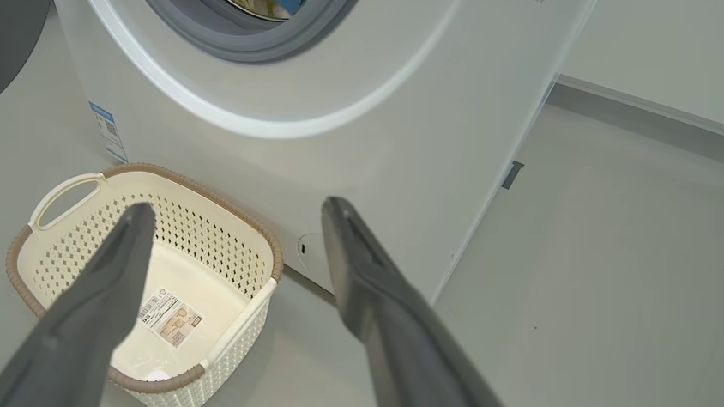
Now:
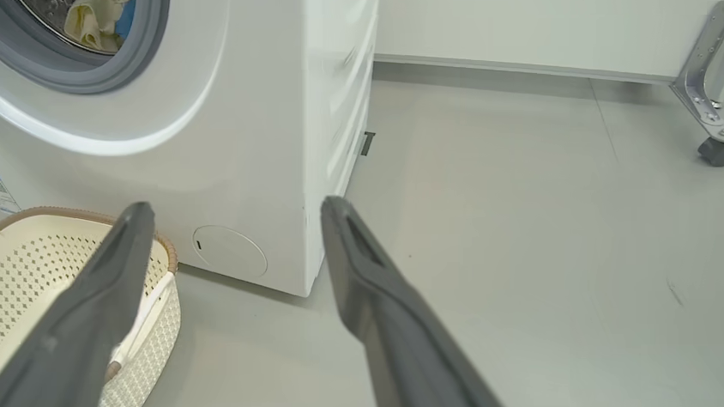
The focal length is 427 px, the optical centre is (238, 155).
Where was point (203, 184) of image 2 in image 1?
[335, 192]
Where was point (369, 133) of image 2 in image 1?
[517, 163]
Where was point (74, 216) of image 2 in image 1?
[180, 183]
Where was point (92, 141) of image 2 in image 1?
[219, 110]
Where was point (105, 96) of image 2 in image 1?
[254, 67]
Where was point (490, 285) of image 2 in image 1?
[633, 390]
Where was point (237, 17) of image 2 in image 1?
[467, 17]
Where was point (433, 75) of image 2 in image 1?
[604, 110]
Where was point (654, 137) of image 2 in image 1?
out of view
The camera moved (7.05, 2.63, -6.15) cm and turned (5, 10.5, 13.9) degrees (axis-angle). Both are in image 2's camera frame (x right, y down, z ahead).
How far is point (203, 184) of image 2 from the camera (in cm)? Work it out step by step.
Same point in image 1: (335, 192)
Lens distortion: small
With the camera's turn undone = (335, 192) rotated by (-5, -10.5, -13.9) degrees = (267, 213)
Disparity in x = 267 − 203 = 64 px
Pixels from centre = 267 − 238 = 29 px
Depth = (focal length × move right − pixels from centre × move ahead) / disparity = (427 × 7.05 − 29 × (-6.15)) / 64 = (3010.35 − (-178.35)) / 64 = 3188.7 / 64 = 49.8 cm
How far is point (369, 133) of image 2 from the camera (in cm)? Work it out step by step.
Same point in image 1: (517, 163)
Lens distortion: small
With the camera's turn undone = (517, 163) rotated by (-5, -10.5, -13.9) degrees = (415, 145)
Disparity in x = 415 − 369 = 46 px
Pixels from centre = 415 − 238 = 177 px
Depth = (focal length × move right − pixels from centre × move ahead) / disparity = (427 × 7.05 − 177 × (-6.15)) / 46 = (3010.35 − (-1088.55)) / 46 = 4098.9 / 46 = 89.1 cm
